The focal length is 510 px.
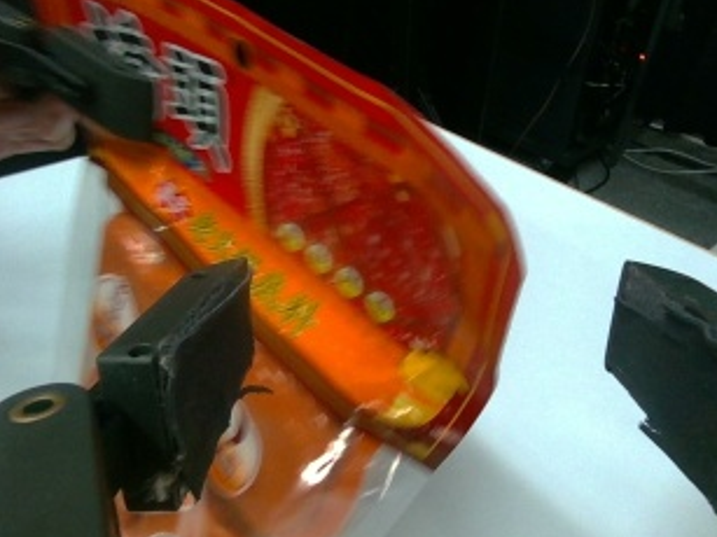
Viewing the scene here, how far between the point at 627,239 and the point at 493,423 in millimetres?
232

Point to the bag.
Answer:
(353, 234)

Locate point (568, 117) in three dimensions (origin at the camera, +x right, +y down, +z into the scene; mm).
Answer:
(645, -463, 1527)

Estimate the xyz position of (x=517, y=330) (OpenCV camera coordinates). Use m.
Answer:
(0.109, 0.042, 0.343)

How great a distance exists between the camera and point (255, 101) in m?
0.143

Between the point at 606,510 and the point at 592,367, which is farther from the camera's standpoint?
the point at 592,367

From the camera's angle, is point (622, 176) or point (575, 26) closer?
point (575, 26)

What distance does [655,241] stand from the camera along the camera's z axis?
1.372ft

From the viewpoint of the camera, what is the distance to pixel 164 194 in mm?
176

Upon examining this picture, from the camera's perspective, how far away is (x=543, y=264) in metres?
0.397

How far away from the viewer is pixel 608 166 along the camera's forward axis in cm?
167.6

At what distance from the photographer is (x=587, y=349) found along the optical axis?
32.8 centimetres

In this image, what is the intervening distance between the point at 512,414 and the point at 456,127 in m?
1.452

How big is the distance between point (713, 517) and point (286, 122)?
0.900ft

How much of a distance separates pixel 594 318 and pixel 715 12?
1929 mm

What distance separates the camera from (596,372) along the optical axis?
1.028ft

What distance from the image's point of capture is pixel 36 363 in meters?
0.327

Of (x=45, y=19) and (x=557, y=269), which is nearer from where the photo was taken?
(x=45, y=19)
